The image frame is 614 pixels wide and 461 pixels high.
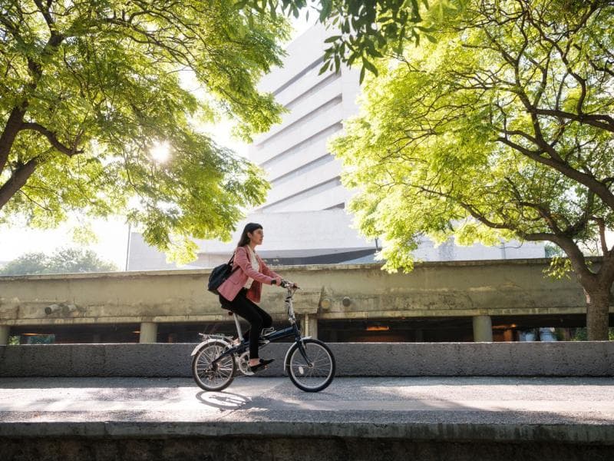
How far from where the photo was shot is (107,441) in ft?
10.5

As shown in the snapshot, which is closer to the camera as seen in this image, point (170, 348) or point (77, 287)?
point (170, 348)

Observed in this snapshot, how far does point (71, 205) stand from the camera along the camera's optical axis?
14141 millimetres

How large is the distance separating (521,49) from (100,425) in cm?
1126

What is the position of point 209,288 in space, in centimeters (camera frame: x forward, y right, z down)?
(550, -115, 68)

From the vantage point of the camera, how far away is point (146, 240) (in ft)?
39.4

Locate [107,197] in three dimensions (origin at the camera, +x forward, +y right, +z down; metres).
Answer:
(13.74, -5.89, -0.98)

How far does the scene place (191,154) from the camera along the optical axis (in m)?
10.8

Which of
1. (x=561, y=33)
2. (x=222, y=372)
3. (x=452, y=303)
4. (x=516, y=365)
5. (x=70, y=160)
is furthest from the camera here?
(x=452, y=303)

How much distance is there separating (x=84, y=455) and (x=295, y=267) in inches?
712

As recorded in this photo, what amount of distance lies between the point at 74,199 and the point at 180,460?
490 inches

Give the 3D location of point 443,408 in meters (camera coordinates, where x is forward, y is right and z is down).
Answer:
(3.86, 1.13, 1.47)

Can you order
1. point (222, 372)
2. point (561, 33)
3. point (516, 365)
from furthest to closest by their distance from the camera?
point (561, 33) → point (516, 365) → point (222, 372)

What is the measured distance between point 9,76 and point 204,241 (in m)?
33.2

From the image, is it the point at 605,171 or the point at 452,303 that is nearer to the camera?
the point at 605,171

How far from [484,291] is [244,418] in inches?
750

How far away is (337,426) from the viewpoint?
297 cm

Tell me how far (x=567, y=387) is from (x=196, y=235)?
30.2 ft

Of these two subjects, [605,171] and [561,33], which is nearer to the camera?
[561,33]

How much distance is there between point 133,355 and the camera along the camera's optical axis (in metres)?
7.68

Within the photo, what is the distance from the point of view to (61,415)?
11.8 ft

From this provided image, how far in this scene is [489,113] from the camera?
376 inches

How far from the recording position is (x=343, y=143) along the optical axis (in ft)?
44.7
